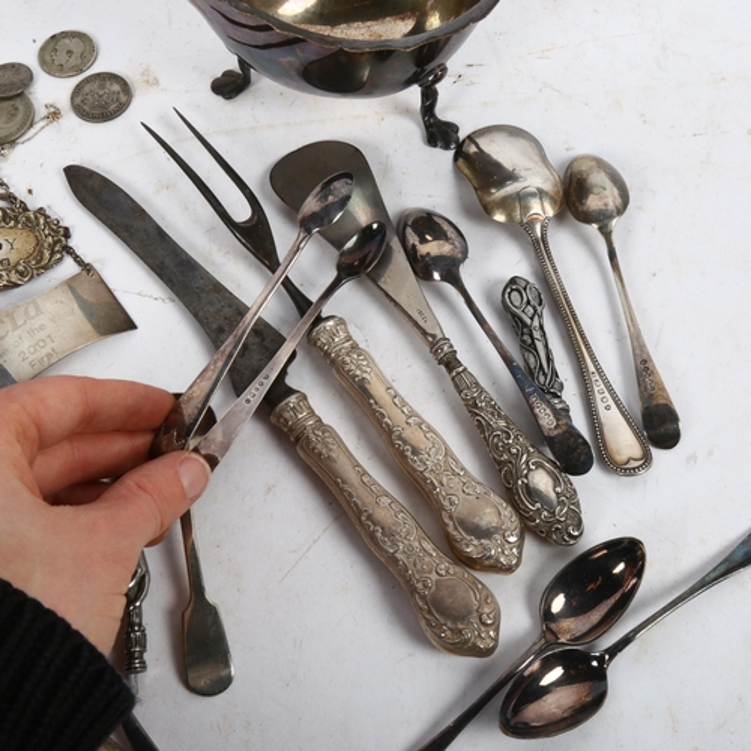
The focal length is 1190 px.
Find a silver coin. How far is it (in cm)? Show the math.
Pixel: (101, 98)
Endpoints: (71, 105), (129, 89)
Size in the image = sqrt((129 - 71)^2 + (105 - 89)^2) = 60 px
Physical size ≈ 2.8 cm
Depth = focal length * physical size / size in the image = 1190 * 2.8 / 60 = 55.5 cm
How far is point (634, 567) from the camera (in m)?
0.45
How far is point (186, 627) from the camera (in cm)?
44.7
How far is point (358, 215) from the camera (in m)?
0.51
